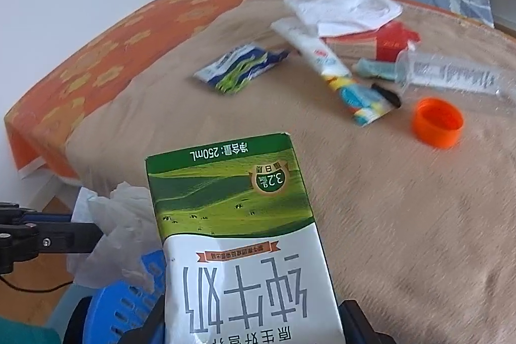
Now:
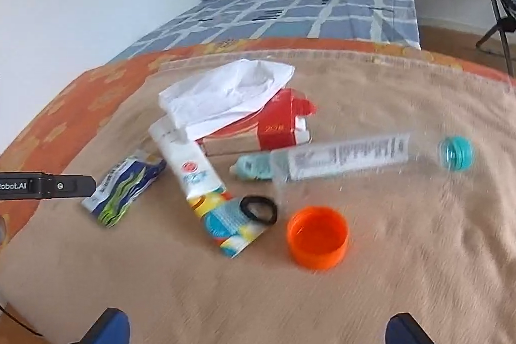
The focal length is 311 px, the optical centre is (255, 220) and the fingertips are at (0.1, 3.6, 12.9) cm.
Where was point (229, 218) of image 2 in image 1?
[362, 95]
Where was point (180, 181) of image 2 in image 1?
[312, 62]
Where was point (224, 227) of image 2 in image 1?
[358, 99]
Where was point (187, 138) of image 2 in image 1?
[316, 33]
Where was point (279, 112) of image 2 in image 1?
[393, 34]
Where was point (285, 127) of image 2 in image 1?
[400, 45]
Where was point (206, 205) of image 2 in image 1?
[340, 82]
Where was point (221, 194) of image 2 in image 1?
[351, 78]
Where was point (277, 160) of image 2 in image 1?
[400, 62]
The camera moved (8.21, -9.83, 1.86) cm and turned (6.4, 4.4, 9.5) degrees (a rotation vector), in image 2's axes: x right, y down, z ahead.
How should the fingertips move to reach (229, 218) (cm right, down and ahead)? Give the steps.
In image 1: (362, 95)
Lens distortion: too large to triangulate
Depth by eye ≈ 26.0 cm
Right of the camera = (x - centre x) · depth / focal length = (229 - 255) · 26.0 / 311 = -2.2 cm
Down from the camera = (y - centre y) · depth / focal length = (218 - 220) · 26.0 / 311 = -0.2 cm
Offset = (right, down, depth) - fingertips = (-2.2, -0.2, 26.0) - (0.1, 3.6, 12.9) = (-2.3, -3.8, 13.1) cm
If I closed now, would that point be between the fingertips? no
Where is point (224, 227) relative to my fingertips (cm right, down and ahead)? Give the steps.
In image 1: (358, 99)
Lens distortion: too large to triangulate
Depth by eye ≈ 25.6 cm
Right of the camera = (x - centre x) · depth / focal length = (224 - 255) · 25.6 / 311 = -2.6 cm
Down from the camera = (y - centre y) · depth / focal length = (227 - 220) · 25.6 / 311 = 0.6 cm
Offset = (right, down, depth) - fingertips = (-2.6, 0.6, 25.6) - (0.1, 3.6, 12.9) = (-2.7, -3.0, 12.7) cm
If I closed now, would that point be between the fingertips? no
